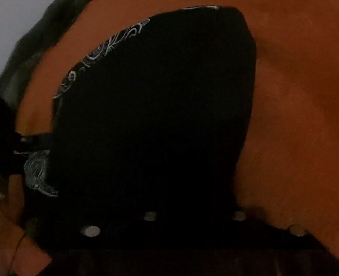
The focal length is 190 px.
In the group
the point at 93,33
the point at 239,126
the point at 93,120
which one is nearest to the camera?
the point at 239,126

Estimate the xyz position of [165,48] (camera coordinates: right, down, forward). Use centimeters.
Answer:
(-0.6, -9.1, 18.3)

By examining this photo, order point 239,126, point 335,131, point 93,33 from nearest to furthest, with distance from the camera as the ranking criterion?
point 335,131 → point 239,126 → point 93,33

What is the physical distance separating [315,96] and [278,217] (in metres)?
0.095

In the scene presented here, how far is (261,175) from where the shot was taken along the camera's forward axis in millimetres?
118

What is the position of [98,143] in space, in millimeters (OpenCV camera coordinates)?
(-71, 6, 182)

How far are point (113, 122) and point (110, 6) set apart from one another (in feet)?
1.227

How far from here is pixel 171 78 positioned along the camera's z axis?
0.172 m

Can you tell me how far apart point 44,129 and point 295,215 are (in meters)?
0.378

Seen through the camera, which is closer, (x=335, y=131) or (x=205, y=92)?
(x=335, y=131)

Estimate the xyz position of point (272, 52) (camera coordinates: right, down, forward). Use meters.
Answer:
(0.090, -0.076, 0.140)

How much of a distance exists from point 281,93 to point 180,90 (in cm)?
8.7

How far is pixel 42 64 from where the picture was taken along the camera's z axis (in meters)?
0.467

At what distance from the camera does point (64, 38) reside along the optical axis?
45.2 cm

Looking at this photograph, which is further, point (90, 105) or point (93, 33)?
point (93, 33)

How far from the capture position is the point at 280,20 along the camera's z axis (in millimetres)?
145

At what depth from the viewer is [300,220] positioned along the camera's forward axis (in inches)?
3.73

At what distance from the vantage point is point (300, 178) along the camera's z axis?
10.4 centimetres

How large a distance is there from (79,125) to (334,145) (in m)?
0.237

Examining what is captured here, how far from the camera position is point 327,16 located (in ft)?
0.389

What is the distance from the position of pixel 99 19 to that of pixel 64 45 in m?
0.138

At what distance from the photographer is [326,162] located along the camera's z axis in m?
0.097

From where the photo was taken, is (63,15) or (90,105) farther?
(63,15)
